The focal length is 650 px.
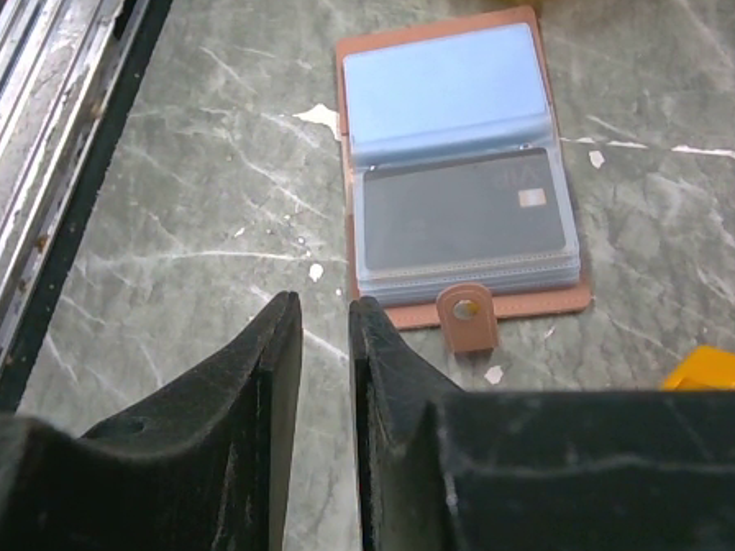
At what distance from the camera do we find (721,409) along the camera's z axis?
35 millimetres

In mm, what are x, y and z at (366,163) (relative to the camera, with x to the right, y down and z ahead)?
(-1, -55, 313)

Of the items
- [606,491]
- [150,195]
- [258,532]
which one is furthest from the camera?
[150,195]

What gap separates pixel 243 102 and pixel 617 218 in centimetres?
20.2

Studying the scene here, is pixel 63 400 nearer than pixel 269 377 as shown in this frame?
No

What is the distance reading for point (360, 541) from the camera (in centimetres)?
27.0

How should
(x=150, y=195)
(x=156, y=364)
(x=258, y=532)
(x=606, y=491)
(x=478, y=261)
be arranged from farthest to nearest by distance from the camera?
(x=150, y=195) → (x=156, y=364) → (x=478, y=261) → (x=258, y=532) → (x=606, y=491)

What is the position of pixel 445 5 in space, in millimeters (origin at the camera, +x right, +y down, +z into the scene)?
(42, -147, 343)

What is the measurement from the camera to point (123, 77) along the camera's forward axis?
1.228 ft

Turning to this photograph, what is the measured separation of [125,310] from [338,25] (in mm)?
192

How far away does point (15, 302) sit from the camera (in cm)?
34.2

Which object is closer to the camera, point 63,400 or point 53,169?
point 63,400

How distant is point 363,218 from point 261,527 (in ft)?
0.71

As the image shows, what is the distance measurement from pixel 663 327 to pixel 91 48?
1.156 feet

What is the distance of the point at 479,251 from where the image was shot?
27.8 cm

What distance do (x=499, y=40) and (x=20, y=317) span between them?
0.943 ft

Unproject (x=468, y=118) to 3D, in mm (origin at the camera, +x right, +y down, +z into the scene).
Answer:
(48, -75, 305)

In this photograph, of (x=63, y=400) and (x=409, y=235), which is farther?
(x=63, y=400)

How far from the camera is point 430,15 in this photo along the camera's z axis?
1.124 ft

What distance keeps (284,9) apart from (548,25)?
14.9 centimetres

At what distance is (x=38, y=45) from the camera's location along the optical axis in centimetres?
39.0

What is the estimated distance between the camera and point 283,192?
1.070 feet

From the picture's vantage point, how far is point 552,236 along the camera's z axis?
10.80 inches
